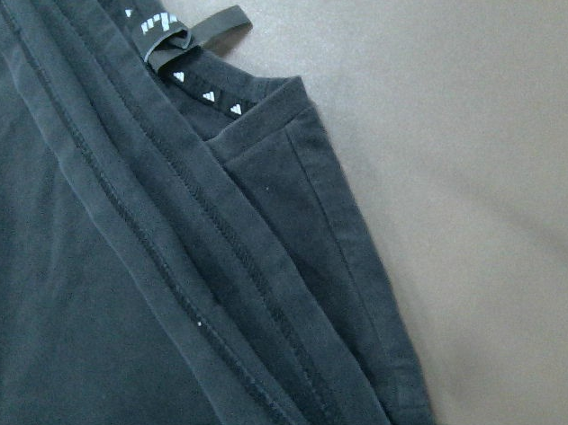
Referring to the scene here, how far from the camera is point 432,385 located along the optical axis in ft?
0.55

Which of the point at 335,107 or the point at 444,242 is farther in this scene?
the point at 335,107

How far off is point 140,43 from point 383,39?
5.20 inches

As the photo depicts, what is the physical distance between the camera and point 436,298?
172 millimetres

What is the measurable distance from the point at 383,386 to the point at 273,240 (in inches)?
3.05

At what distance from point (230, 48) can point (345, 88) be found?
68mm

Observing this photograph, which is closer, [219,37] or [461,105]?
[461,105]

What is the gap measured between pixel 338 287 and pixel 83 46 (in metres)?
0.21

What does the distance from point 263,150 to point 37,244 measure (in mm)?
139

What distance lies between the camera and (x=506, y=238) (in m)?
0.17

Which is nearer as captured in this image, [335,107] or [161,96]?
[335,107]

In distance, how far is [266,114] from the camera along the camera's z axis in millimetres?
204

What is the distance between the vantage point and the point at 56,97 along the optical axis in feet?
0.81

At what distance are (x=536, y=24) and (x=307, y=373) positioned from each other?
0.595ft

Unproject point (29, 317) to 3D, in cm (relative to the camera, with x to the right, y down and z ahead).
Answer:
(-13.7, 5.7, 22.3)

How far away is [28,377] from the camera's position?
0.22 meters

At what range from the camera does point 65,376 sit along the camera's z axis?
21.0 cm

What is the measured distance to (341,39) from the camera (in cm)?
20.6

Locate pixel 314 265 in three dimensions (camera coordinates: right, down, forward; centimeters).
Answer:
(1.4, 2.4, 18.5)

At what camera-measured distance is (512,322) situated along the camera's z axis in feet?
0.53

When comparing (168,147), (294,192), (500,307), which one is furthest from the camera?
(168,147)

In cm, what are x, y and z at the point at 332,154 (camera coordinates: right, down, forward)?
(2.3, -2.7, 19.3)

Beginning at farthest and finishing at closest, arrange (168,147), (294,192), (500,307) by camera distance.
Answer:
(168,147)
(294,192)
(500,307)
